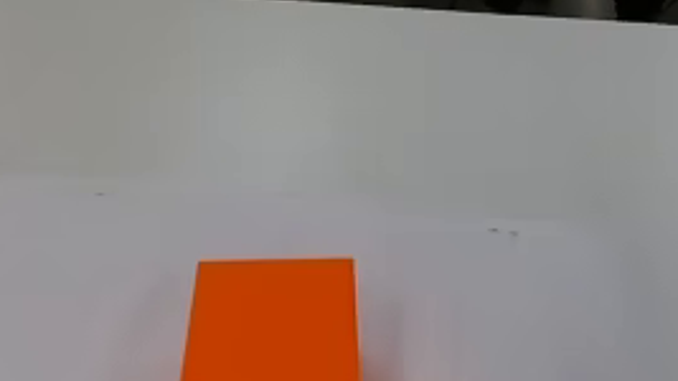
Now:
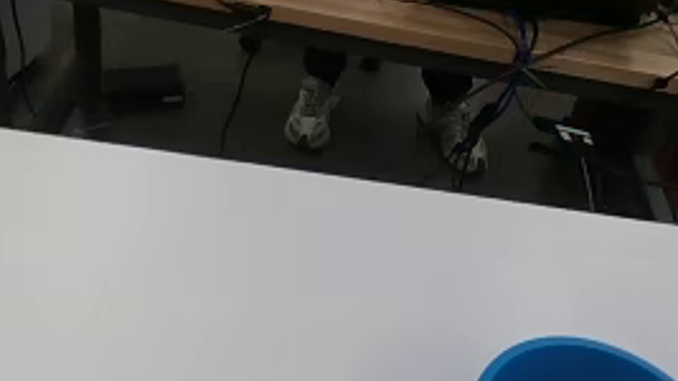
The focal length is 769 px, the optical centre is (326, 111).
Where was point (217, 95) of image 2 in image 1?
hidden
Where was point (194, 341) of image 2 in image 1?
[543, 154]
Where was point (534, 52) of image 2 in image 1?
out of view
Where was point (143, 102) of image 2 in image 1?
hidden
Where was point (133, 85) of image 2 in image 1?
hidden
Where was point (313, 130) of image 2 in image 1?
hidden
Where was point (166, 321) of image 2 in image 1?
[511, 138]
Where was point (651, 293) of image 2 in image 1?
out of view
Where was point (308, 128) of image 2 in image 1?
hidden
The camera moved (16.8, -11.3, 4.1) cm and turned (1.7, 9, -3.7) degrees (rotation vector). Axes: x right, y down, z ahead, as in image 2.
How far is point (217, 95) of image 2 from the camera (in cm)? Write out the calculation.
Same point in image 1: hidden, so can't triangulate
Depth by eye ≈ 220.6 cm
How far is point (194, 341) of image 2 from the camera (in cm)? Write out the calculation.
Same point in image 1: (543, 154)
Lens distortion: small
With the camera's turn undone = (543, 154) rotated by (-1.7, -9, 3.7) degrees = (414, 185)
Parallax in x = 414 − 194 = 220 px
Pixels from centre = 414 − 326 = 88 px
Depth = (focal length × move right − pixels from centre × move ahead) / parallax = (769 × 16.8 − 88 × 4.1) / 220 = (12919.2 − 360.8) / 220 = 12558.4 / 220 = 57.1 cm
